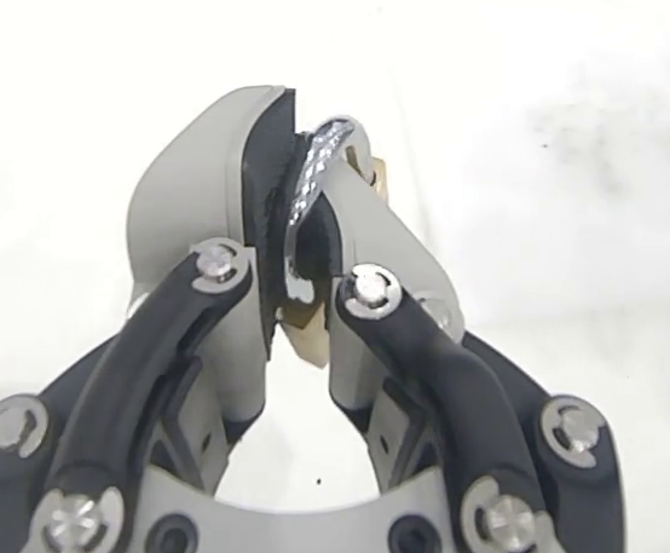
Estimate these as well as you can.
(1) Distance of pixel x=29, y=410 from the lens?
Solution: From the lens, pixel x=29, y=410 is about 7.9 cm away.
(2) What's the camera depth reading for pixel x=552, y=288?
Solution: As far as I can tell, pixel x=552, y=288 is 32.5 cm from the camera.
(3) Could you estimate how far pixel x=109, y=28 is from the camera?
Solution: In this image, the depth of pixel x=109, y=28 is roughly 24.9 cm.
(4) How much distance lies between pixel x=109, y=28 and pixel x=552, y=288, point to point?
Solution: As the crow flies, pixel x=109, y=28 to pixel x=552, y=288 is 26.4 cm.
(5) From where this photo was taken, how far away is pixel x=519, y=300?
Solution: As far as I can tell, pixel x=519, y=300 is 31.4 cm from the camera.
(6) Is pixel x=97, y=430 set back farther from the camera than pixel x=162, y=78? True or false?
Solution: False.
